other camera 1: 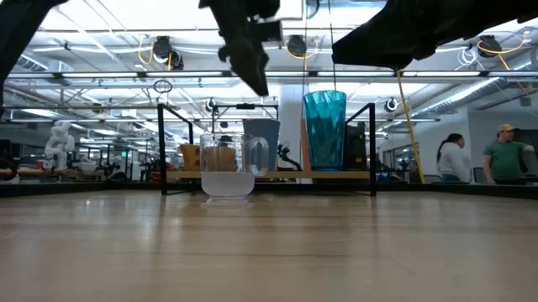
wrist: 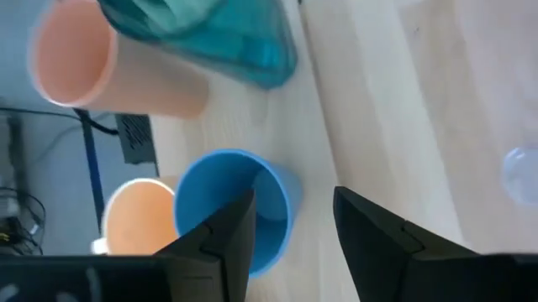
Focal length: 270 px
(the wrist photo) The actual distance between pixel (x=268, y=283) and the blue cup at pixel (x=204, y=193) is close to 128 mm.
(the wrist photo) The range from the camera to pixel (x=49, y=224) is 1570 mm.
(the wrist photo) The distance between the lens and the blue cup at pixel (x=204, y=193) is 194 mm.
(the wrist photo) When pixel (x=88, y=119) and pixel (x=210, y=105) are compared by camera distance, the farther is pixel (x=88, y=119).
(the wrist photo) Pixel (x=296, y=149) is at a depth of 257 mm.
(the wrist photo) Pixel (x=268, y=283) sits 264 mm from the camera.
